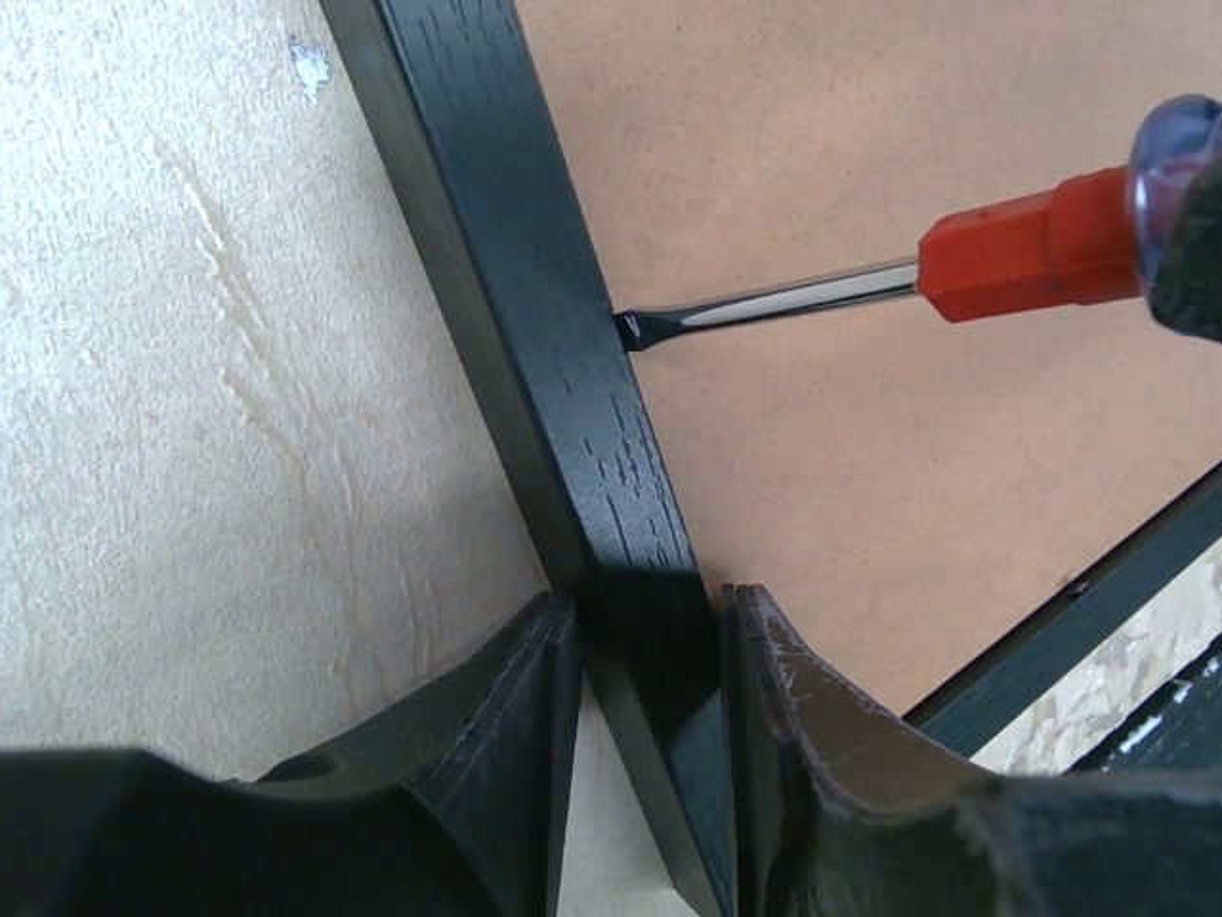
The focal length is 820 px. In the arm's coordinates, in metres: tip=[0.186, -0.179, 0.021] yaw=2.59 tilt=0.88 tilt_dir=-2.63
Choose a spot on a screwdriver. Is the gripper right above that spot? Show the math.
Screwdriver: pixel (1047, 249)
Going straight down, the gripper lands at: (654, 605)
Gap right in the picture ≈ -0.001 m
Gap up in the picture ≈ 0.052 m
Picture right, in the arm's axes = (cos(yaw), sin(yaw)) = (cos(2.59), sin(2.59)) = (-0.852, 0.524)
Picture up, in the arm's axes = (-sin(yaw), cos(yaw)) = (-0.524, -0.852)
Move = gap right × picture right + gap up × picture up = -0.001 × (-0.852, 0.524) + 0.052 × (-0.524, -0.852) = (-0.026, -0.045) m
Goal = tip + move = (0.186, -0.179) + (-0.026, -0.045) = (0.160, -0.224) m
Length of the move = √((-0.026)² + (-0.045)²) = 0.052 m
Lined up (within 0.02 m)? 0.052 ≥ 0.02, so no
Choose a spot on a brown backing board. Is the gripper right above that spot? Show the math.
Brown backing board: pixel (919, 459)
Going straight down, the gripper lands at: (654, 605)
Gap right in the picture ≈ 0.063 m
Gap up in the picture ≈ 0.025 m
Picture right, in the arm's axes = (cos(yaw), sin(yaw)) = (cos(2.59), sin(2.59)) = (-0.852, 0.524)
Picture up, in the arm's axes = (-sin(yaw), cos(yaw)) = (-0.524, -0.852)
Move = gap right × picture right + gap up × picture up = 0.063 × (-0.852, 0.524) + 0.025 × (-0.524, -0.852) = (-0.067, 0.012) m
Goal = tip + move = (0.186, -0.179) + (-0.067, 0.012) = (0.119, -0.167) m
Length of the move = √((-0.067)² + 0.012²) = 0.068 m
Lined up (within 0.02 m)? 0.068 ≥ 0.02, so no
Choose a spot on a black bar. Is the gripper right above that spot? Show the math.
Black bar: pixel (434, 52)
Going straight down, the gripper lands at: (654, 605)
Gap right in the picture ≈ -0.040 m
Gap up in the picture ≈ 0.084 m
Picture right, in the arm's axes = (cos(yaw), sin(yaw)) = (cos(2.59), sin(2.59)) = (-0.852, 0.524)
Picture up, in the arm's axes = (-sin(yaw), cos(yaw)) = (-0.524, -0.852)
Move = gap right × picture right + gap up × picture up = -0.040 × (-0.852, 0.524) + 0.084 × (-0.524, -0.852) = (-0.010, -0.093) m
Goal = tip + move = (0.186, -0.179) + (-0.010, -0.093) = (0.176, -0.272) m
Length of the move = √((-0.010)² + (-0.093)²) = 0.094 m
Lined up (within 0.02 m)? 0.094 ≥ 0.02, so no
